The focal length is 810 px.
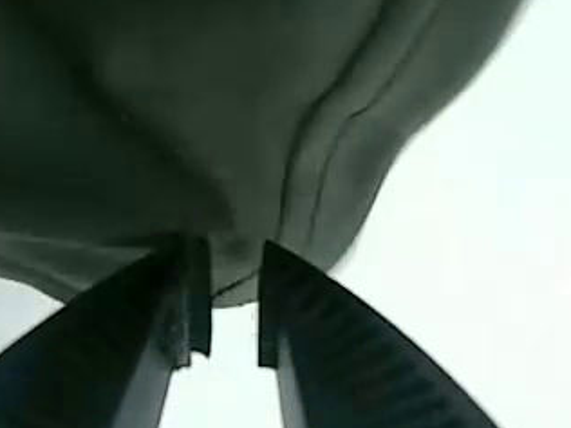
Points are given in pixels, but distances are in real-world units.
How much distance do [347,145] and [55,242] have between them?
2.30 inches

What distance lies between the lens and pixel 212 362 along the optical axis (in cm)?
17.2

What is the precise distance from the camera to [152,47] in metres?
0.14

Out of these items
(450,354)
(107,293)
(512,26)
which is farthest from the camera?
(450,354)

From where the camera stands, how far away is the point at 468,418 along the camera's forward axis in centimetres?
9.4

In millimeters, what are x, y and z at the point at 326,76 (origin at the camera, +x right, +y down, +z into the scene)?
(8, -25, 149)

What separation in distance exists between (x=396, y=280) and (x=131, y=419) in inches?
3.07

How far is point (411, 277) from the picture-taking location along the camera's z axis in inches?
6.53

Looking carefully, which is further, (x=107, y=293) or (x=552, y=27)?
(x=552, y=27)

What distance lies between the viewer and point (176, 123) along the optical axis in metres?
0.15

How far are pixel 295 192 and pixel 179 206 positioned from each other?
0.073 ft

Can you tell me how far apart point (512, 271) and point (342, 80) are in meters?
0.05

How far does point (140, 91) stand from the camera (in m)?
0.15

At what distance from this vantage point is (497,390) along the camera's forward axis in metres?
0.18

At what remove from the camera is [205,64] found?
0.482 feet

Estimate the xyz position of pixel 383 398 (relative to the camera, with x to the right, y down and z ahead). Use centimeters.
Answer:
(1.1, 2.1, 9.7)

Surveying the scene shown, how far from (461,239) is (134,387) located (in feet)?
0.27

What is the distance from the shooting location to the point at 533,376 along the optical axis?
7.00 inches

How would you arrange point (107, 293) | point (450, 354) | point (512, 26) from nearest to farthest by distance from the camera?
point (107, 293) < point (512, 26) < point (450, 354)

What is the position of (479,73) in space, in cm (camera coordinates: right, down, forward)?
(3.5, -2.6, 14.7)

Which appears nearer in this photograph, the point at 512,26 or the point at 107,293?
the point at 107,293

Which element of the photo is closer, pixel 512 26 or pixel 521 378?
pixel 512 26

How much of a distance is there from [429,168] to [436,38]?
0.98 inches
